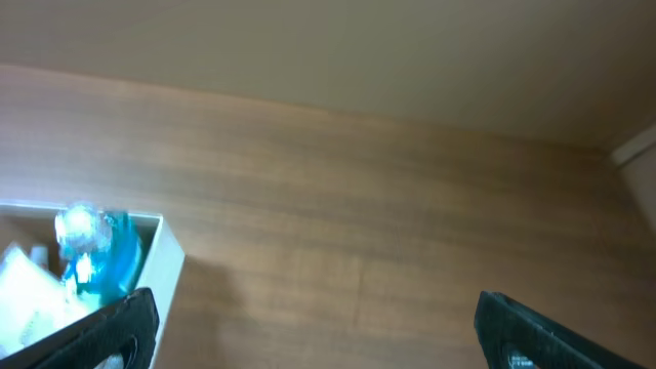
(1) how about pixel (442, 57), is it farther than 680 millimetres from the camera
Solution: No.
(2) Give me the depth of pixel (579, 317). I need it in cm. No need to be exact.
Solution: Roughly 44 centimetres.
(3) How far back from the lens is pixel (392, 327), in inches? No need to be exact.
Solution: Roughly 16 inches.
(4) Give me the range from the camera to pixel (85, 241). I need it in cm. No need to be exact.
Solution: Roughly 27 centimetres.
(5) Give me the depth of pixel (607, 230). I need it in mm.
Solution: Roughly 535 millimetres.
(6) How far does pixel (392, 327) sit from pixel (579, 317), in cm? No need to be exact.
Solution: Roughly 26 centimetres.
